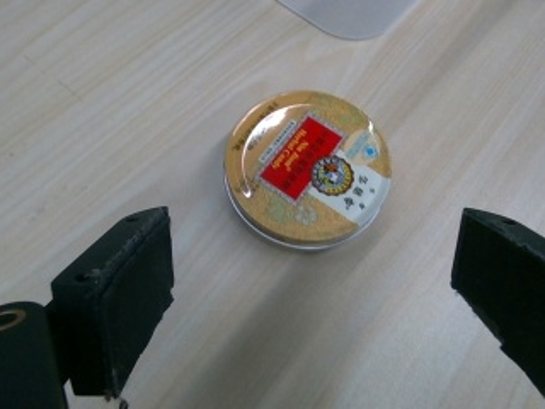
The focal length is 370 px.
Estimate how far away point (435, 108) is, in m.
0.196
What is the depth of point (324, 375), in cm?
14.7
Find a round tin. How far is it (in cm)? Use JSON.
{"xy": [307, 166], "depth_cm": 15.3}
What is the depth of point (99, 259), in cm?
7.1
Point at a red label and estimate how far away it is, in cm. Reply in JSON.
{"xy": [314, 140], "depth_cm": 15.7}
